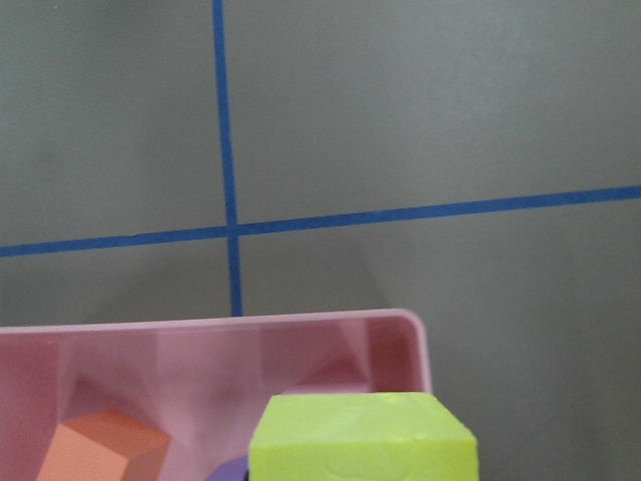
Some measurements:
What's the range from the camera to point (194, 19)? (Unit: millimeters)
I'd say 438 mm.
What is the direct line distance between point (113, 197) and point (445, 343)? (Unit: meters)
Just about 0.319 m.
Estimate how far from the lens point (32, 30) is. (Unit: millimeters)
Around 466 mm.
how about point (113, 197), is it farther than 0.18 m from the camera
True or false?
True
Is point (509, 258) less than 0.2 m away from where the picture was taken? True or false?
False
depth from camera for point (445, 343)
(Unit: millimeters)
Roughly 363 mm from the viewpoint.
